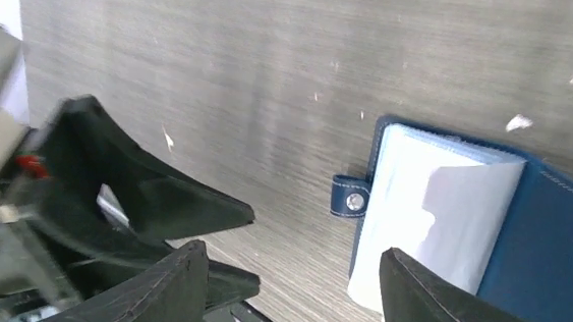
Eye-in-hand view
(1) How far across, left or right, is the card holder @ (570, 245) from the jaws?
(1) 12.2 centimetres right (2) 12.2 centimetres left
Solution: (1)
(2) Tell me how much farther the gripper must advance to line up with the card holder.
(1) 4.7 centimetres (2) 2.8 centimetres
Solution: (2)
